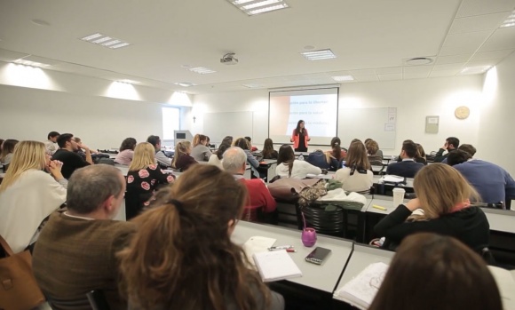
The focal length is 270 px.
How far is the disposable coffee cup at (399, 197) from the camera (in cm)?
232.8
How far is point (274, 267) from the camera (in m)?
1.40
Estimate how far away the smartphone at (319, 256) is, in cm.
152.0
